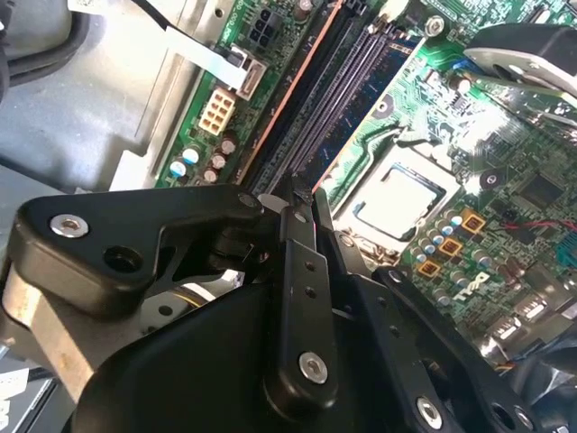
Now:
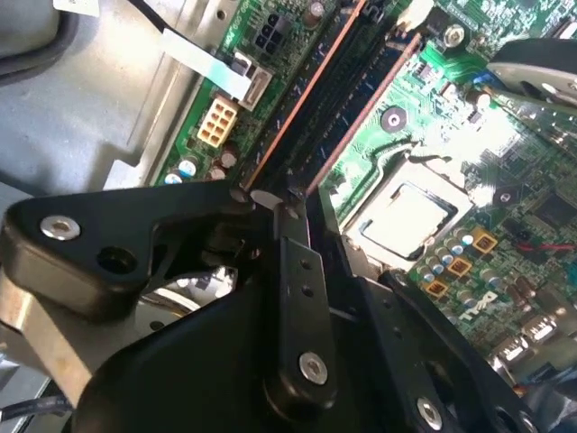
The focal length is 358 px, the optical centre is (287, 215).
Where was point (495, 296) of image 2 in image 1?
[487, 276]
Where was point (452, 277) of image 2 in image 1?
[444, 258]
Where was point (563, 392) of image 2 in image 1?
[551, 364]
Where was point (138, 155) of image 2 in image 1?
[145, 146]
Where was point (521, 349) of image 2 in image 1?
[514, 328]
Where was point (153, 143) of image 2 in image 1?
[159, 135]
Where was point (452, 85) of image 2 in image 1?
[435, 72]
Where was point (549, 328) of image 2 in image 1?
[541, 307]
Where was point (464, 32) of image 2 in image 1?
[444, 22]
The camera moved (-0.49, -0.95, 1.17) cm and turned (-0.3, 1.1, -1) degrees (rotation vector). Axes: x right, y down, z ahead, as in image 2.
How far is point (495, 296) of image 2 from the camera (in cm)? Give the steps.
Match in image 1: (487, 276)
Lens distortion: small
Corrected for the turn = (487, 276) rotated by (0.3, -1.1, 1) degrees = (477, 277)
Shift in y = 277 − 296 = -19 px
Pixels from centre = 277 − 215 = 62 px
Depth = (focal length × move down − pixels from centre × move ahead) / shift = (358 × (-0.95) − 62 × 1.17) / (-19) = (-340.1 − 72.54) / (-19) = -412.64 / (-19) = 21.7 cm
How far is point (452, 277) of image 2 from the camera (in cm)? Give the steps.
Match in image 1: (444, 258)
Lens distortion: small
Corrected for the turn = (444, 258) rotated by (0.3, -1.1, 1) degrees = (435, 258)
Shift in y = 258 − 277 = -19 px
Pixels from centre = 258 − 215 = 43 px
Depth = (focal length × move down − pixels from centre × move ahead) / shift = (358 × (-0.95) − 43 × 1.17) / (-19) = (-340.1 − 50.31) / (-19) = -390.41 / (-19) = 20.5 cm
